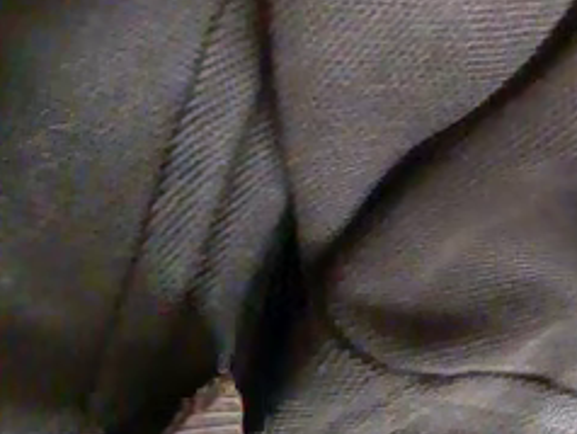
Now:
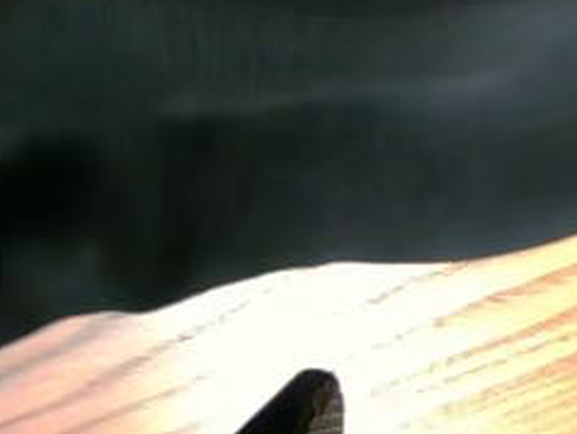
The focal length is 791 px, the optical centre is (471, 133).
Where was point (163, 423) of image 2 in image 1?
out of view
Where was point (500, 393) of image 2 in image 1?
out of view
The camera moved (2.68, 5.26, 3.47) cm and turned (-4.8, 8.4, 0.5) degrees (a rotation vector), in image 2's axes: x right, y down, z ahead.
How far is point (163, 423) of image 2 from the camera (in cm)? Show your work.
Same point in image 1: out of view, so can't triangulate
Estimated depth: about 15.3 cm
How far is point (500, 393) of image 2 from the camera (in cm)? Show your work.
Same point in image 1: out of view, so can't triangulate
Estimated depth: about 19.7 cm
